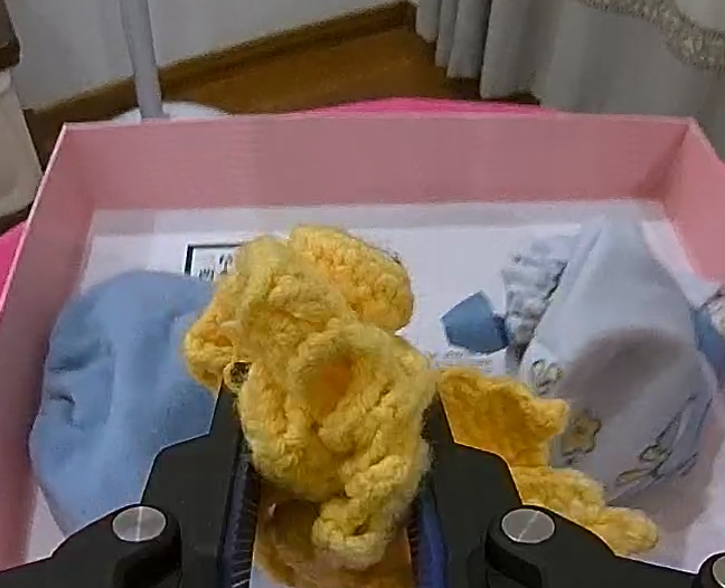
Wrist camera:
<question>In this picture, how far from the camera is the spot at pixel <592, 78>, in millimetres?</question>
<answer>1373 millimetres</answer>
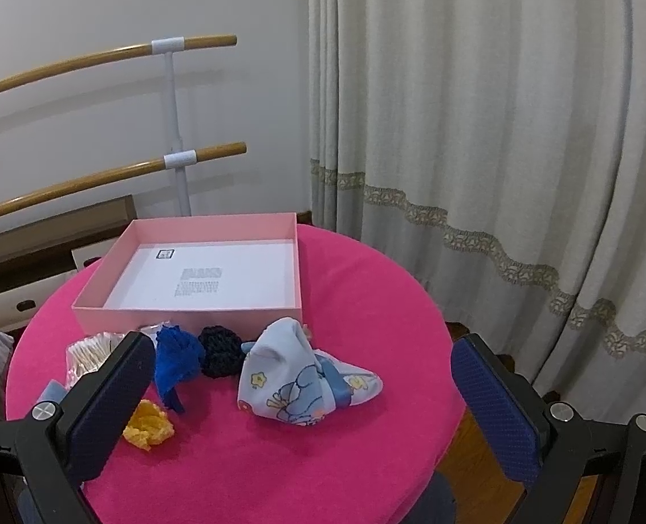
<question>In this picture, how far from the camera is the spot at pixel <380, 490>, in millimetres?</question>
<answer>257 millimetres</answer>
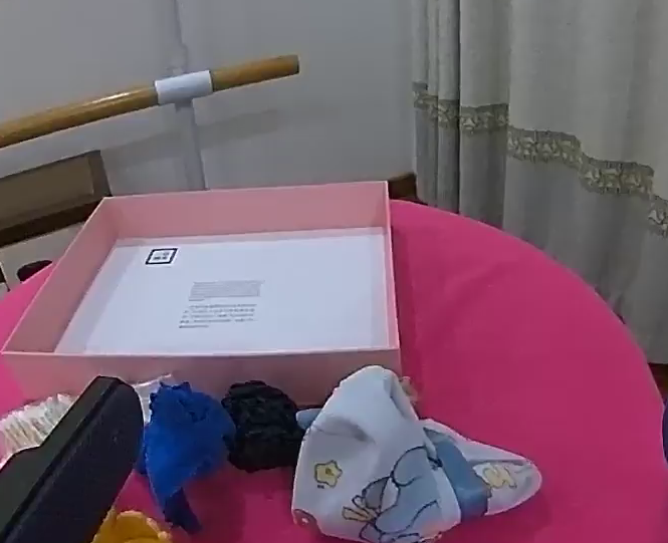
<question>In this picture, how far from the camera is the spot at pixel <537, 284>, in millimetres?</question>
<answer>516 millimetres</answer>
